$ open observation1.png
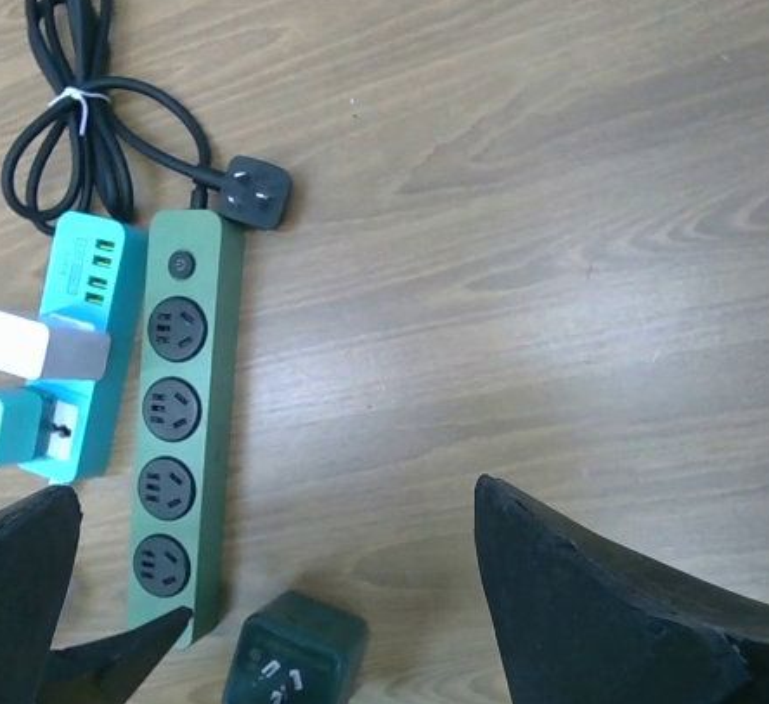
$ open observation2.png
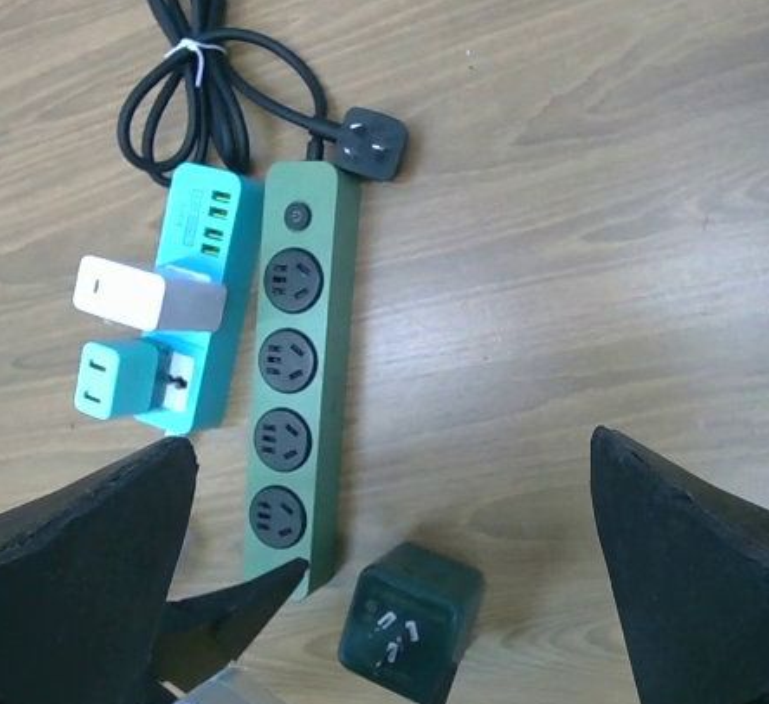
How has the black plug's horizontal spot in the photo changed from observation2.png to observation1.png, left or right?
left
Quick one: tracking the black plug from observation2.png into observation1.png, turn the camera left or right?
left
